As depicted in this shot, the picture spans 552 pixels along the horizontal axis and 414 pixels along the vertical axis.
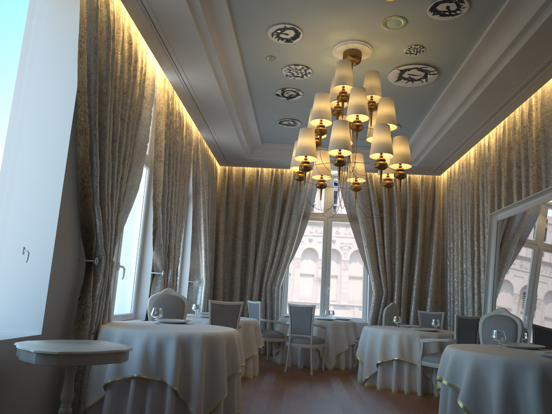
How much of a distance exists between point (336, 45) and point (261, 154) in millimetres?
4407

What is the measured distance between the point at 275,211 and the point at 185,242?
87.9 inches

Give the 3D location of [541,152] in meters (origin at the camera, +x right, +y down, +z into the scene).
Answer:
(3.60, -0.74, 6.49)

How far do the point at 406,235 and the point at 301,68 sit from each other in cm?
520

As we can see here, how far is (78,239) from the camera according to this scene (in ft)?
15.3

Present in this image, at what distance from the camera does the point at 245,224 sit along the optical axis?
10.8 meters

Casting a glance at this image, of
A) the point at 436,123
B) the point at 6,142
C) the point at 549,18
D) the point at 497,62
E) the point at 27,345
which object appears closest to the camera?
the point at 27,345

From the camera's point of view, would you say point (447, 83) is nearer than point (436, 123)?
Yes

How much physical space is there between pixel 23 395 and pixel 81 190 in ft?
5.99

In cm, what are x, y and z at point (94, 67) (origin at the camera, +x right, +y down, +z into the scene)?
(-172, -132, 452)

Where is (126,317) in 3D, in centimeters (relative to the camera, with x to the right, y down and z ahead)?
(-204, 150, 651)

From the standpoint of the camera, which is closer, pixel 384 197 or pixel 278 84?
pixel 278 84

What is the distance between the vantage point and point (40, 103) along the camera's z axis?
4.47 meters

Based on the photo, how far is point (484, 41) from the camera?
18.3 feet

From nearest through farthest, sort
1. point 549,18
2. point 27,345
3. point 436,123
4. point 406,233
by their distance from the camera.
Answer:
point 27,345
point 549,18
point 436,123
point 406,233

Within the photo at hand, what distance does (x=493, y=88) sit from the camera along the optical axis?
6299 mm

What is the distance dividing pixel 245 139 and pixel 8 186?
5.24m

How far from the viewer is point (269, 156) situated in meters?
10.1

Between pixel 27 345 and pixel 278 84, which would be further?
pixel 278 84

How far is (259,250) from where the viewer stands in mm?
10427

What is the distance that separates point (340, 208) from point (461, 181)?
8.13 m

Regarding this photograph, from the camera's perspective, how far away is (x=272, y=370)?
7978 mm

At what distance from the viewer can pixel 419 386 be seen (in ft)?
21.5
